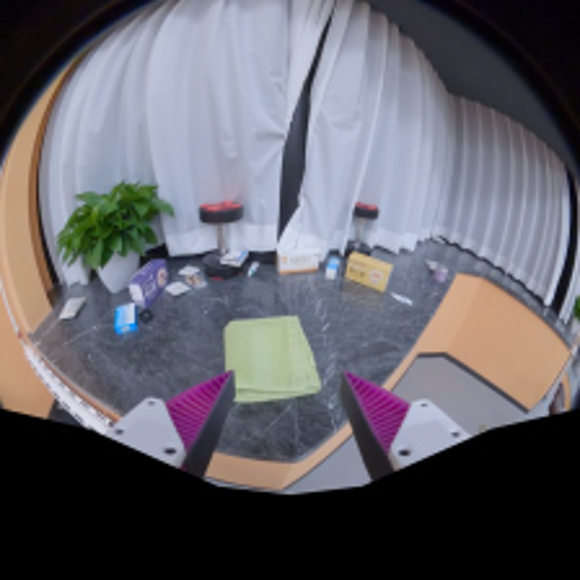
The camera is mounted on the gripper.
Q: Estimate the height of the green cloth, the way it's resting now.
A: 4.5 cm
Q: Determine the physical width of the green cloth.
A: 20.2 cm
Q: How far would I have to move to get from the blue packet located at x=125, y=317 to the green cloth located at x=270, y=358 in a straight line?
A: 46.1 cm
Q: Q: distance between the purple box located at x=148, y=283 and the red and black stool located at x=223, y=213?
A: 34.2 cm
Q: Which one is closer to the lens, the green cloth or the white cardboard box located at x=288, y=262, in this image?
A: the green cloth
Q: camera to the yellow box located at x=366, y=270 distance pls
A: 84.2 cm
